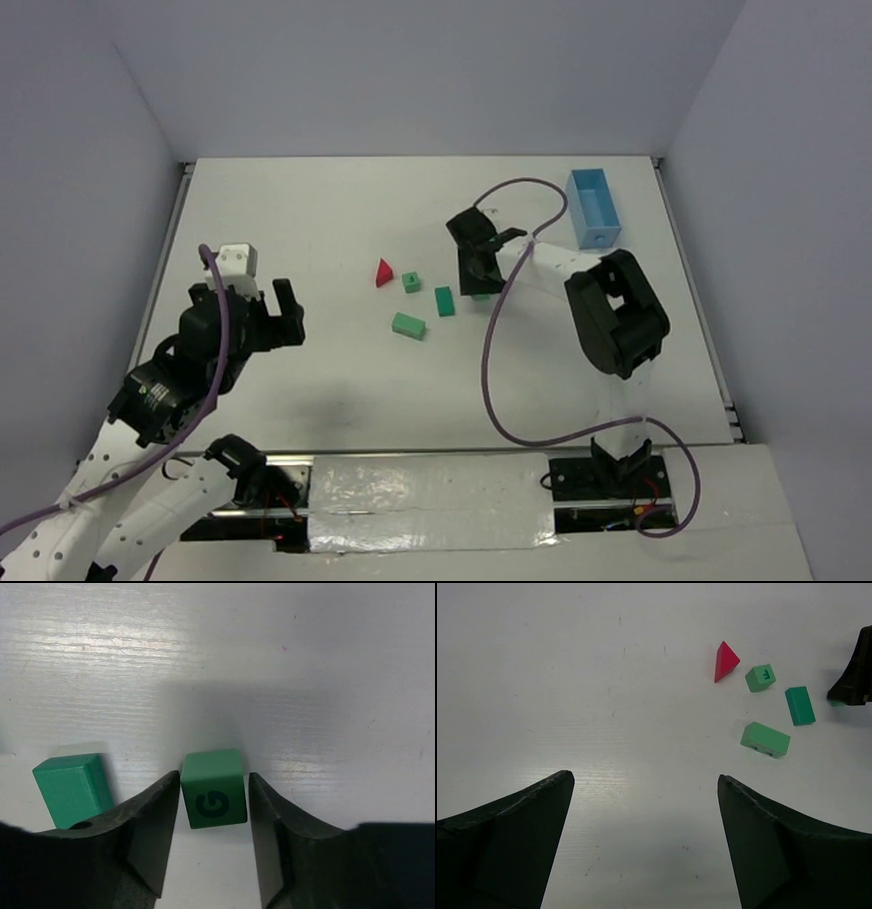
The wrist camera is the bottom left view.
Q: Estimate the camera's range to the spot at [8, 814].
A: 16.0 cm.
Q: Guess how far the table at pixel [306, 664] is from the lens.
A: 13.5 cm.
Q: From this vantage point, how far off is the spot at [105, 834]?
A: 6.3 cm.
